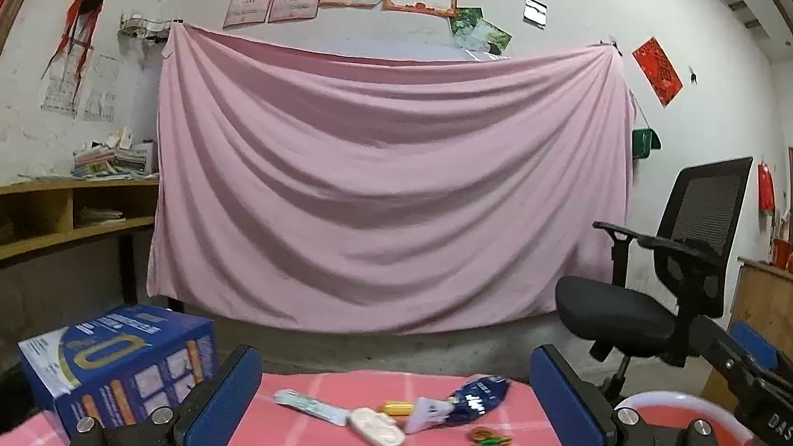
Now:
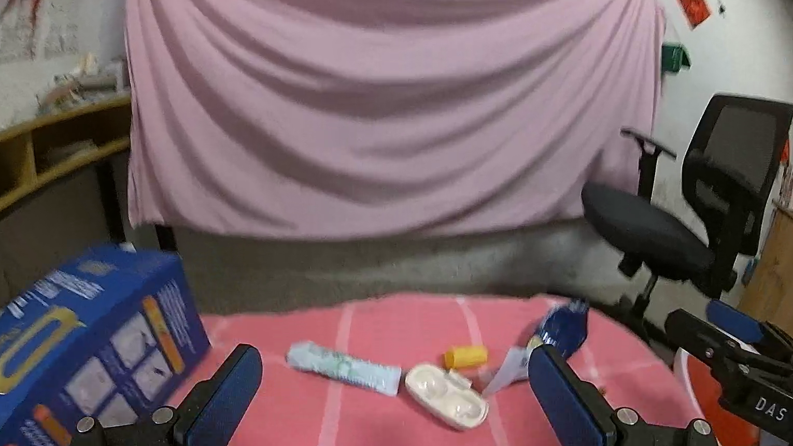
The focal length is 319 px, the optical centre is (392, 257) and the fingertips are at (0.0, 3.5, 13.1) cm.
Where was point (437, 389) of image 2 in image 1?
[371, 423]
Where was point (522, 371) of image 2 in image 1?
[436, 418]
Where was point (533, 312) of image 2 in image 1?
[462, 381]
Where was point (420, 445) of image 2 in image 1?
out of view
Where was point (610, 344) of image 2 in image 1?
[525, 407]
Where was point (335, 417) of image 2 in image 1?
[299, 432]
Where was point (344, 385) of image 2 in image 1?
[309, 416]
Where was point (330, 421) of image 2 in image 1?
[295, 433]
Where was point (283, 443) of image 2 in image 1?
[260, 440]
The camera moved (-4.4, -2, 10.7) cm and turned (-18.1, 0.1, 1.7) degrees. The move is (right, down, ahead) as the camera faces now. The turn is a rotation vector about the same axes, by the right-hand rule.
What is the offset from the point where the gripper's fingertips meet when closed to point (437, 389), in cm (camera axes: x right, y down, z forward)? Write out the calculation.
In image 1: (371, 423)
Lens distortion: too large to triangulate
Depth ~ 18.0 cm
Right of the camera ~ 2.7 cm
Down from the camera ~ 8.0 cm
Offset = (right, down, depth) - fingertips = (2.7, 8.0, 18.0) - (0.0, 3.5, 13.1) = (2.7, 4.5, 4.9) cm
Would the fingertips close on that exact spot? no
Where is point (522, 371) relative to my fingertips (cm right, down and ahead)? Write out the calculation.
In image 1: (436, 418)
Lens distortion: too large to triangulate
Depth ~ 18.3 cm
Right of the camera ~ 8.4 cm
Down from the camera ~ 7.3 cm
Offset = (right, down, depth) - fingertips = (8.4, 7.3, 18.3) - (0.0, 3.5, 13.1) = (8.4, 3.8, 5.2) cm
Would the fingertips close on that exact spot? no
